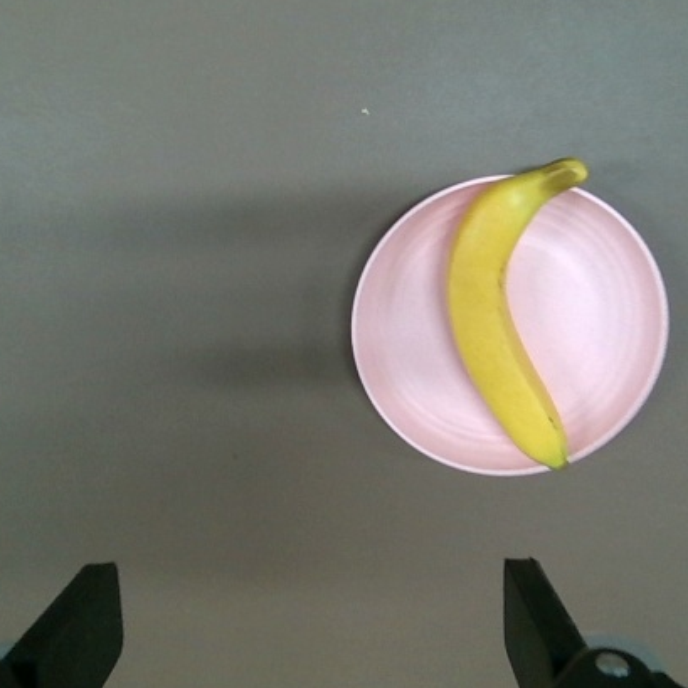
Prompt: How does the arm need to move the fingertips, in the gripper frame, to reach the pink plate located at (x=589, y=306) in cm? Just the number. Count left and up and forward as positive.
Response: -16.3, 4.7, 25.8

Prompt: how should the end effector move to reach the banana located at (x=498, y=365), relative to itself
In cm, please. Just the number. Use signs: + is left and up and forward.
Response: -10.3, 1.1, 24.9

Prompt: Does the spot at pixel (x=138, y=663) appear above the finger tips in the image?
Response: no

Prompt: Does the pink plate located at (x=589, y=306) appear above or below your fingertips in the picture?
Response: above

